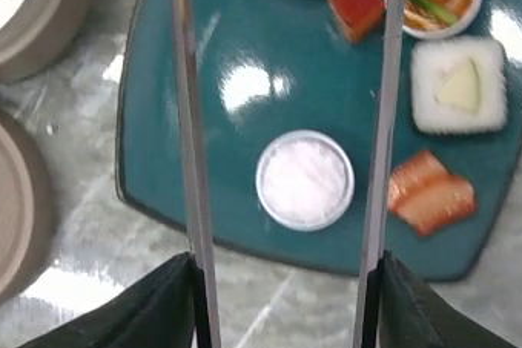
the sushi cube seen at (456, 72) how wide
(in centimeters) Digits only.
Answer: 4.0
